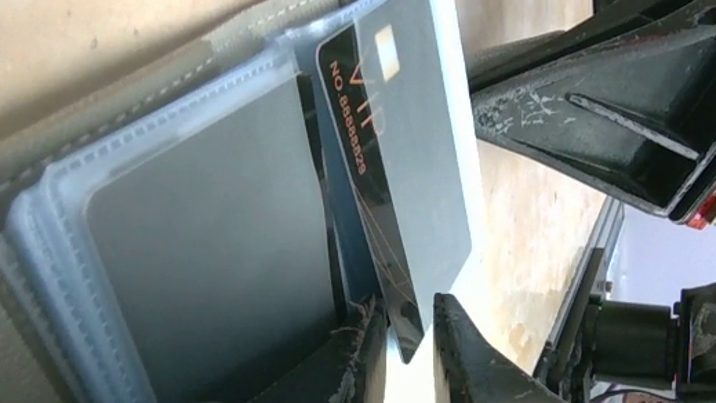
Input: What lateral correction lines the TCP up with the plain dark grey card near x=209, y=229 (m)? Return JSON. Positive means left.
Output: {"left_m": 0.032}
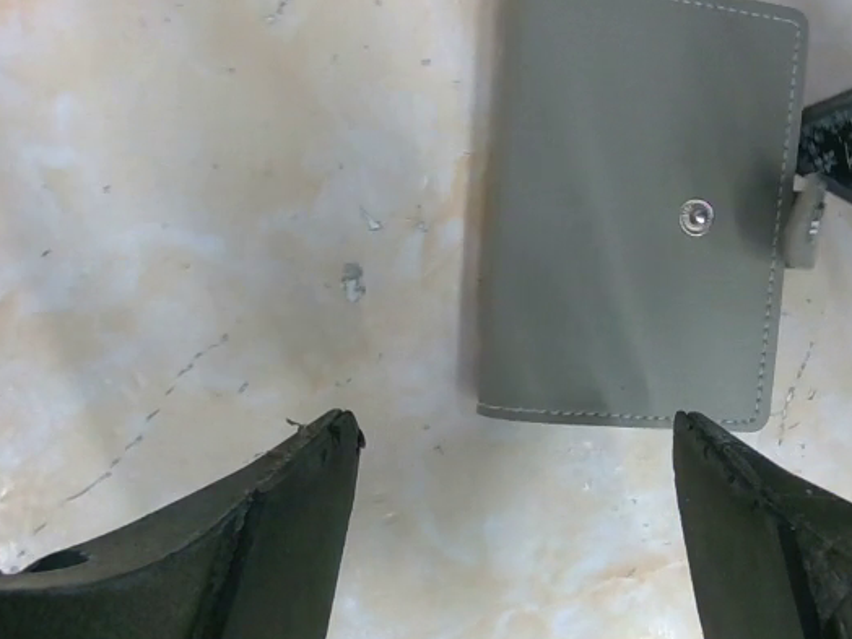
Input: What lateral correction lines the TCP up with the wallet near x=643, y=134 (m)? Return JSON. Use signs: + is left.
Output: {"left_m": -0.030}
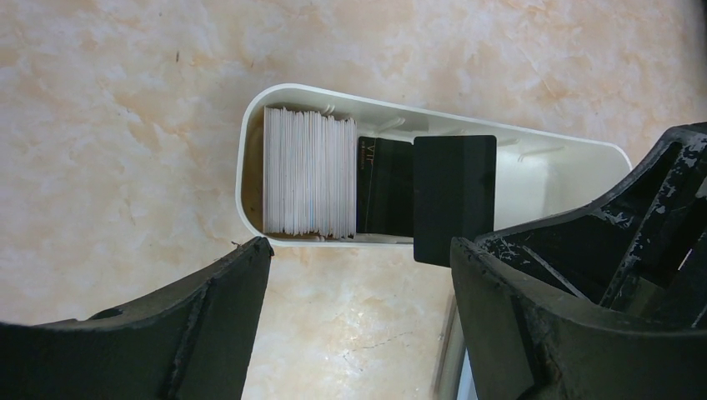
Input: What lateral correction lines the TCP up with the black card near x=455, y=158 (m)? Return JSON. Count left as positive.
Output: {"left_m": -0.056}
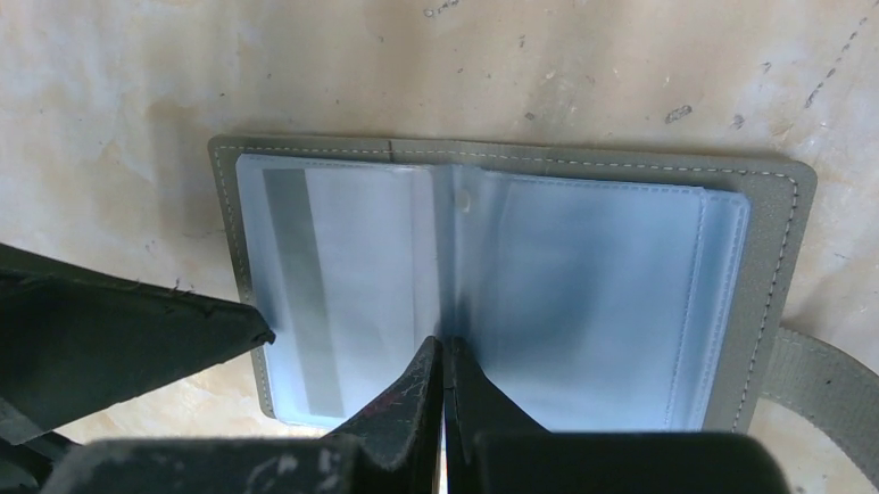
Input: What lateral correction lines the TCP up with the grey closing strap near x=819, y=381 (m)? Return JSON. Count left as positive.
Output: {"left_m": -0.092}
